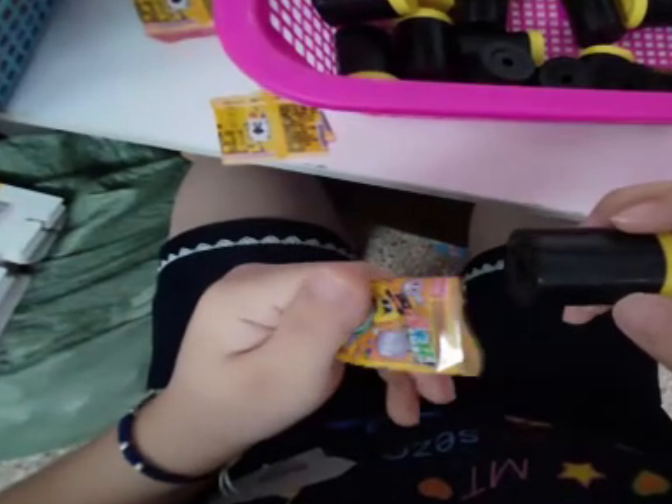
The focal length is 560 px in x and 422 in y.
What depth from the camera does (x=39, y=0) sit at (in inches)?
12.02

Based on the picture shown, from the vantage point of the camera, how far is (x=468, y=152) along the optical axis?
0.294 meters

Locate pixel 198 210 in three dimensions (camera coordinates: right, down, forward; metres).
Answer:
(-0.114, -0.049, 0.545)

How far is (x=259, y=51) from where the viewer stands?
0.214 metres

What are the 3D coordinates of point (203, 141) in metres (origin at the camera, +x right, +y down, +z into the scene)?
(-0.063, -0.074, 0.311)

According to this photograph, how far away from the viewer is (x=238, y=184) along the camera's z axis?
0.543 metres

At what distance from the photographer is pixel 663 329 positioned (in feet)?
0.422

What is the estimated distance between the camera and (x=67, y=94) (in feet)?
1.051

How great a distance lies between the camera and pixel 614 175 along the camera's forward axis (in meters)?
0.287

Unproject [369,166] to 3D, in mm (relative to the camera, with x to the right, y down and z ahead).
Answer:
(18, -59, 294)

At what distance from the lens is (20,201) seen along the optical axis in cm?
80.4

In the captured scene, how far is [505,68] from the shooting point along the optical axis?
0.804 ft
